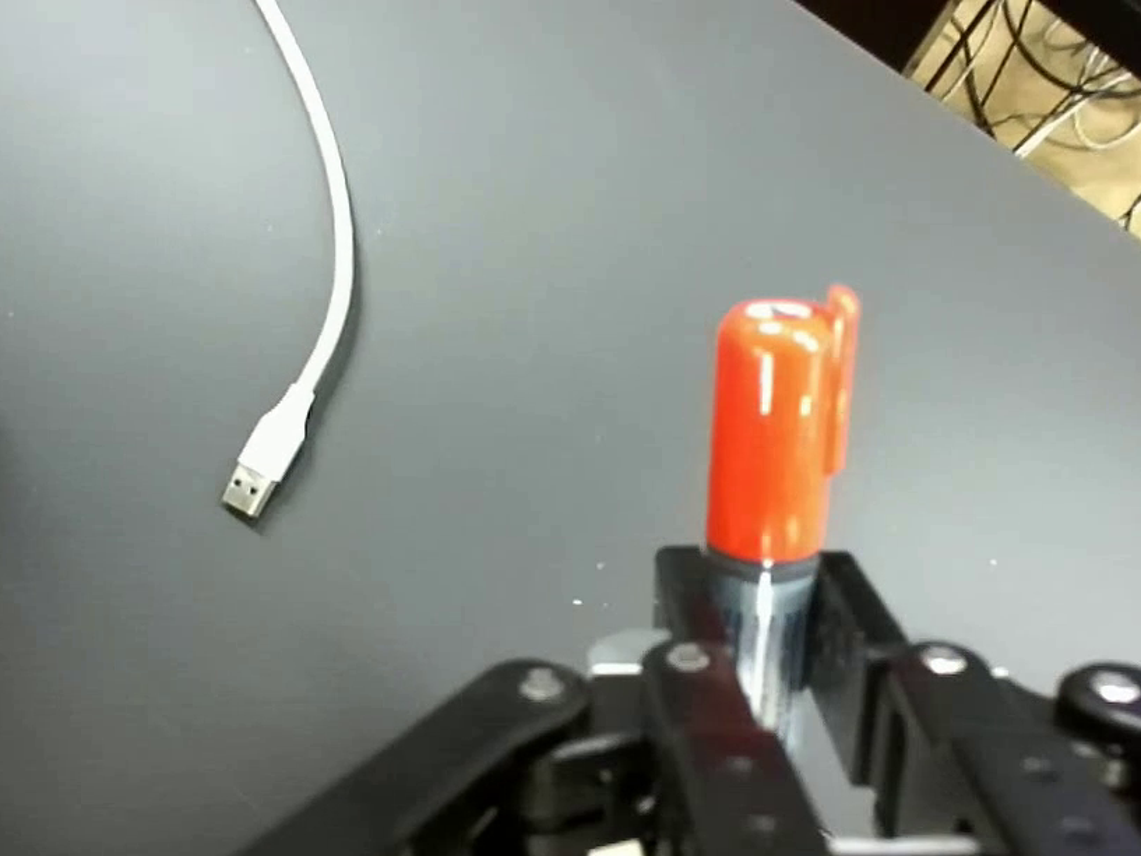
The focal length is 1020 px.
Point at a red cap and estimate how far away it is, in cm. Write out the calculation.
Location: (786, 340)
Opposite edges: (774, 562), (790, 301)
Size in the image = √((790 − 774)² + (562 − 301)²) = 261 px
Actual size ≈ 3.8 cm
Distance from the camera = focal length × actual size / size in the image = 1020 × 3.8 / 261 = 14.9 cm
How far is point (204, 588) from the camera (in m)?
0.296
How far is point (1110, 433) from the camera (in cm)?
33.5
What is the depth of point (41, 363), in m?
0.304
